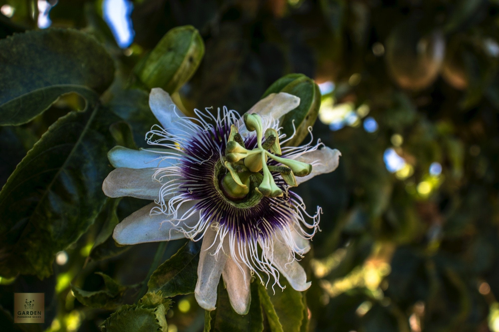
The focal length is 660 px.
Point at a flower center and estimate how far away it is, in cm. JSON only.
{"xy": [257, 163], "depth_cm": 19.8}
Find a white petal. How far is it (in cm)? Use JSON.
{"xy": [209, 270], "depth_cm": 19.5}
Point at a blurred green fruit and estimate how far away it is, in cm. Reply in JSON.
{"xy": [414, 55], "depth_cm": 45.1}
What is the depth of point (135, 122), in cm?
22.5
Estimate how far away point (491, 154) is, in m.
0.54
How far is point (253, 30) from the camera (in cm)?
37.6
